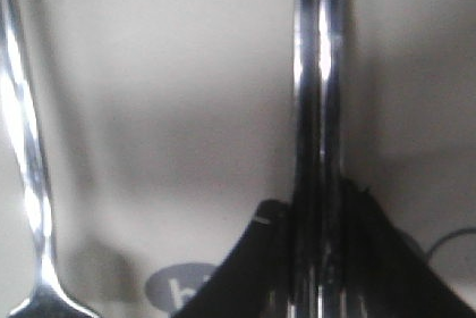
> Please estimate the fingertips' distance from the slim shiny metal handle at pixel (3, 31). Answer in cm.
That's about 8.0 cm.
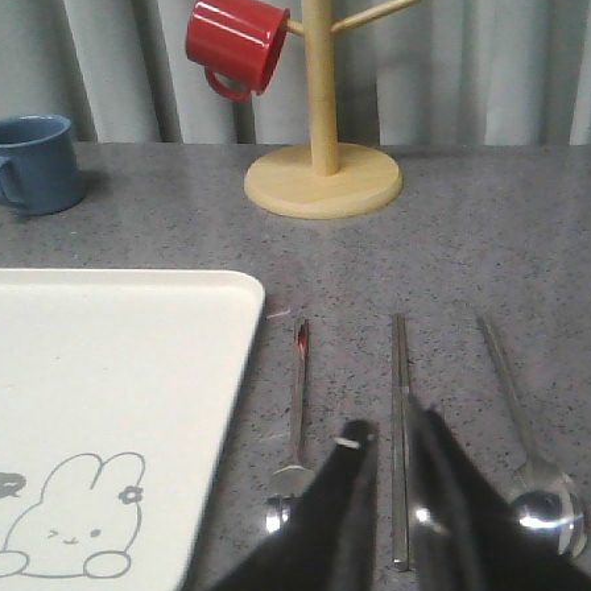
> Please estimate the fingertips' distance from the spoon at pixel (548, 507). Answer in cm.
That's about 22.7 cm.
